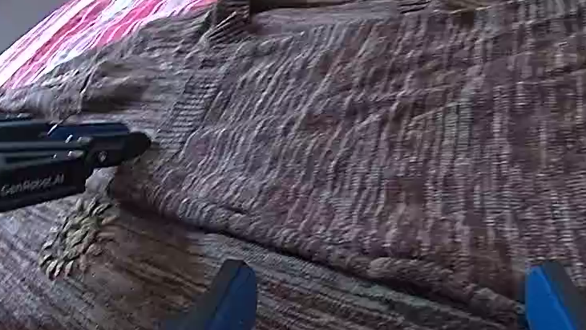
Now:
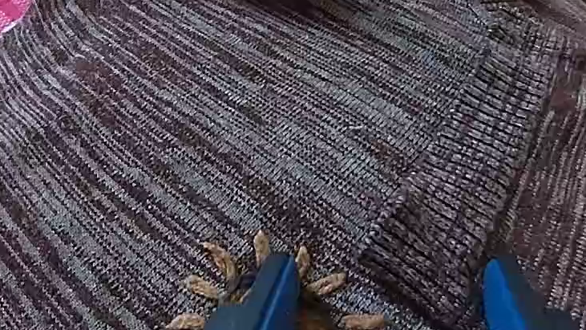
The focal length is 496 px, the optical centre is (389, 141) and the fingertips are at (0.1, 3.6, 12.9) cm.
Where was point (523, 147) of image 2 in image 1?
[198, 118]
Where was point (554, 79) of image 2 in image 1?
[229, 72]
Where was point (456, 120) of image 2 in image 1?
[169, 121]
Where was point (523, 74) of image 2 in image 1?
[210, 79]
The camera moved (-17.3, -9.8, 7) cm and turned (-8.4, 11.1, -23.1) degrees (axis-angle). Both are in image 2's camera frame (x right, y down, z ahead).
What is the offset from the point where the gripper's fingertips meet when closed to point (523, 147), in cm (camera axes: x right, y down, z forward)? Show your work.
Same point in image 1: (198, 118)
Lens distortion: small
With the camera's turn undone = (198, 118) rotated by (8.4, -11.1, 23.1) degrees = (116, -65)
Disparity in x = 116 - 523 = -407 px
Pixels from centre = 116 - 389 = -273 px
Depth = (focal length * move right - pixels from centre * move ahead) / disparity = (496 * (-17.3) - (-273) * 7) / (-407) = (-8580.8 - (-1911)) / (-407) = -6669.8 / (-407) = 16.4 cm
Right of the camera: about 4.6 cm
Down from the camera: about 0.2 cm
From the fingertips = (right, down, depth) - fingertips = (4.6, 0.2, 16.4) - (0.1, 3.6, 12.9) = (4.5, -3.4, 3.5) cm
Between the fingers? no
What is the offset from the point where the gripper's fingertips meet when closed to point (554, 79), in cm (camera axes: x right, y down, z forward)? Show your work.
Same point in image 1: (229, 72)
Lens distortion: small
With the camera's turn undone = (229, 72) rotated by (8.4, -11.1, 23.1) degrees = (170, -98)
Disparity in x = 170 - 554 = -384 px
Pixels from centre = 170 - 389 = -219 px
Depth = (focal length * move right - pixels from centre * move ahead) / disparity = (496 * (-17.3) - (-219) * 7) / (-384) = (-8580.8 - (-1533)) / (-384) = -7047.8 / (-384) = 18.4 cm
Right of the camera: about 6.4 cm
Down from the camera: about -2.4 cm
From the fingertips = (right, down, depth) - fingertips = (6.4, -2.4, 18.4) - (0.1, 3.6, 12.9) = (6.3, -6.0, 5.5) cm
Between the fingers? no
